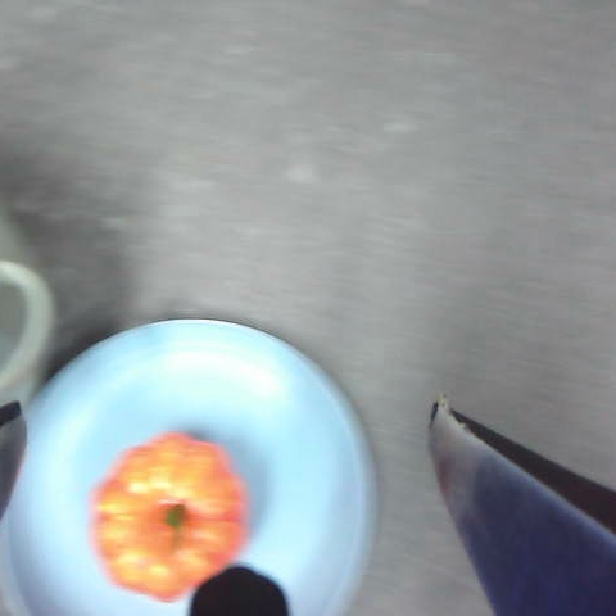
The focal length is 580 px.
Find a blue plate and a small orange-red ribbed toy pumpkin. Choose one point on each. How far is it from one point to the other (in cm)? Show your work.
Blue plate: pixel (217, 381), depth ~ 36.1 cm
Small orange-red ribbed toy pumpkin: pixel (170, 506), depth ~ 27.9 cm
Offset in the image plane ~ 5.3 cm
Depth offset = 36.1 - 27.9 = 8.2 cm
Distance = sqrt(offset in the image plane**2 + depth offset**2) = sqrt(5.3**2 + 8.2**2) = 9.8 cm
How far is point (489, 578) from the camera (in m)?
0.107
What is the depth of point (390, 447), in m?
0.348
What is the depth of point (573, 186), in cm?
42.6
